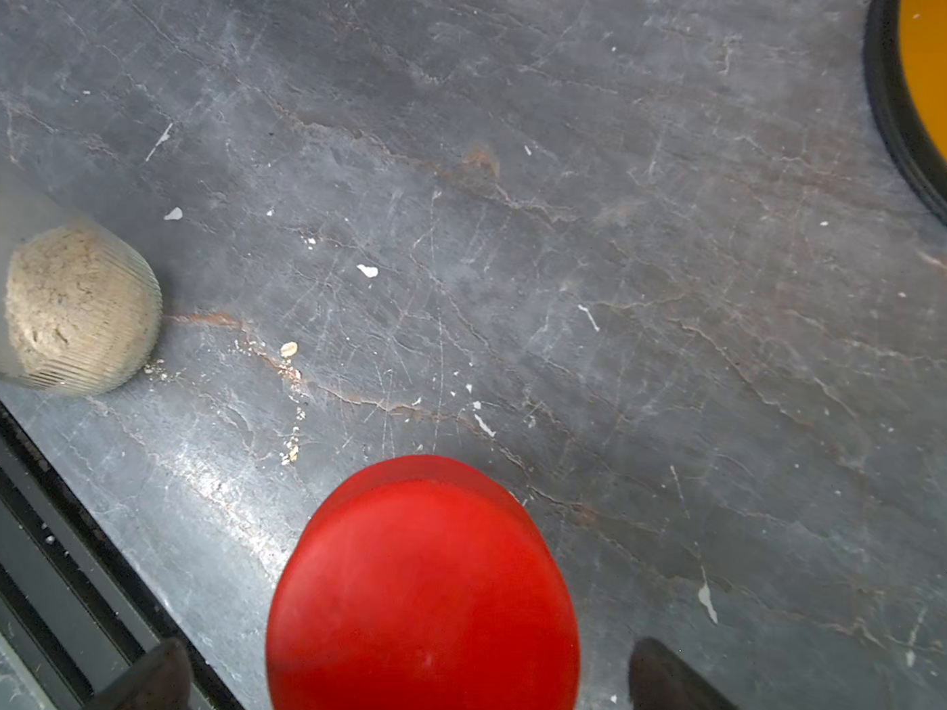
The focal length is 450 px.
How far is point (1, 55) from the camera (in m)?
0.282
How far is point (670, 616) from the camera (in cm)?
20.8
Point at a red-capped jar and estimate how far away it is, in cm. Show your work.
Location: (422, 597)
Opposite edges: (267, 633), (578, 633)
Apparent size = 578 − 267 = 311 px
Actual size ≈ 5.9 cm
Depth = focal length × actual size / apparent size = 450 × 5.9 / 311 = 8.5 cm
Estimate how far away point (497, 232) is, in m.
0.239
